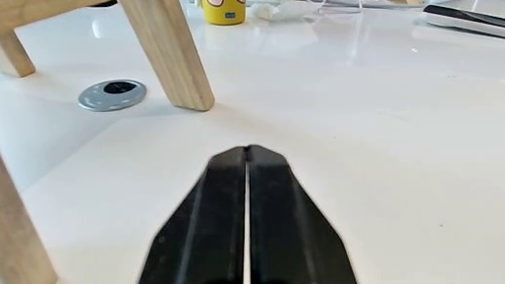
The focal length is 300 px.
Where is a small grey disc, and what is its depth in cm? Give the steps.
Location: (112, 93)
Edges: (78, 101), (145, 90)
Size in the image = √((145 − 78)² + (101 − 90)²) = 68 px
Actual size ≈ 6.0 cm
Distance from the camera = focal length × actual size ÷ size in the image = 300 × 6.0 ÷ 68 = 26.5 cm
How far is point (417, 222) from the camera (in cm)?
16.0
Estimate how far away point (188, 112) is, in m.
0.255
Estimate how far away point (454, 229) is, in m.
0.157
